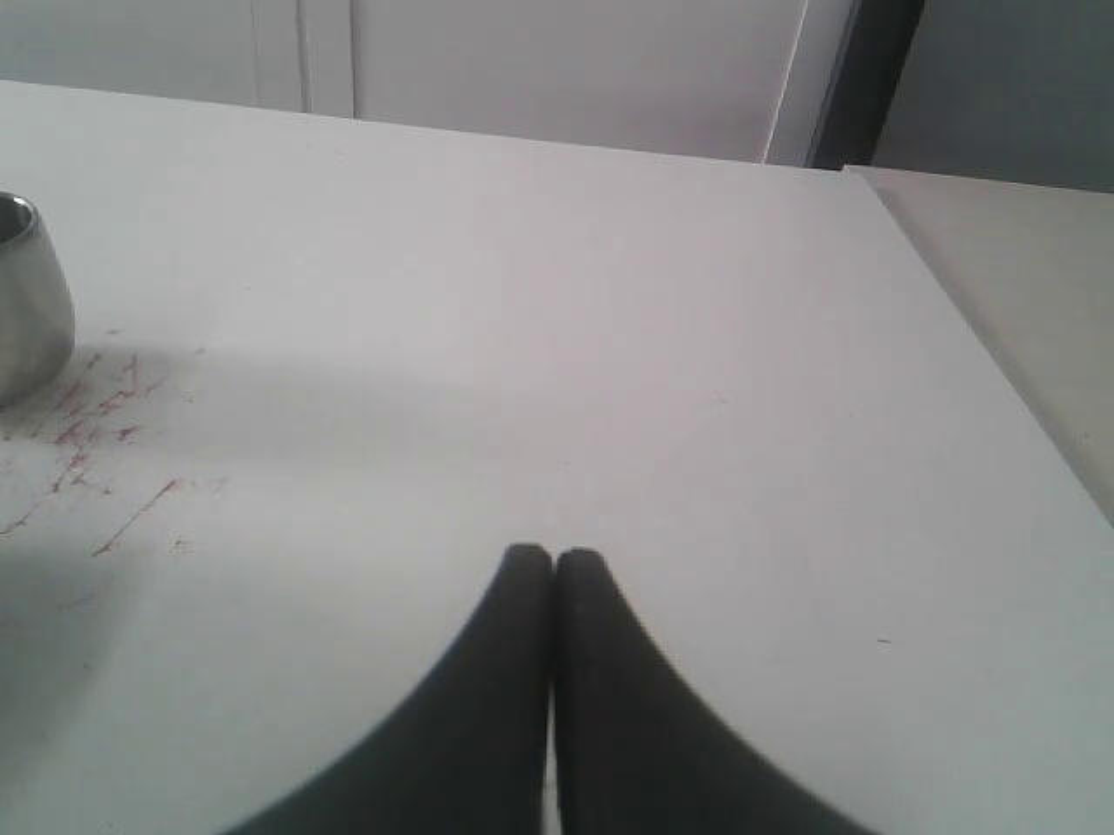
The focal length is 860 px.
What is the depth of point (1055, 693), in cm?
33.0
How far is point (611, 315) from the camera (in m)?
0.519
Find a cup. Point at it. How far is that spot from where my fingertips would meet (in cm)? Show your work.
Where the fingertips would meet: pixel (550, 608), depth ≈ 12.0 cm
Cup: pixel (26, 296), depth ≈ 36.6 cm
Forward = object depth − fingertip depth = 36.6 − 12.0 = 24.6 cm
Right of the fingertips ≈ -22.2 cm
Down from the fingertips ≈ -6.7 cm
Straight-line distance = √(forward² + right² + down²) = √(24.6² + (-22.2)² + (-6.7)²) = 33.8 cm
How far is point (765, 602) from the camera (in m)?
0.348
